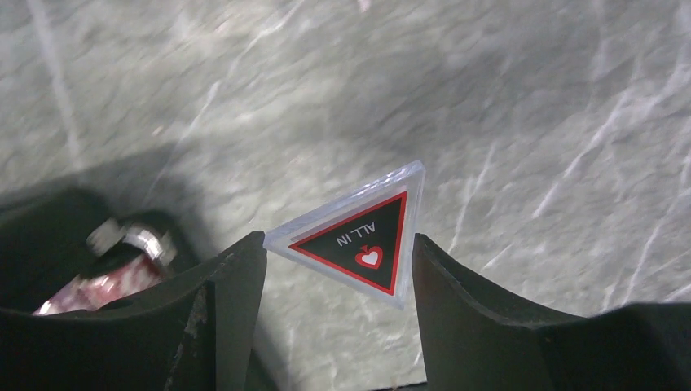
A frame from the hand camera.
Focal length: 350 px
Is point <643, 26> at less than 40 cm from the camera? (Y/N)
Y
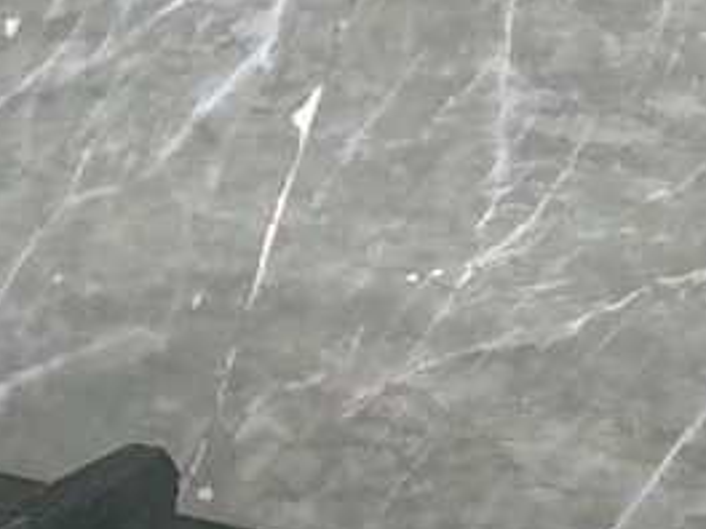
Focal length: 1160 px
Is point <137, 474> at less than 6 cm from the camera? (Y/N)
N
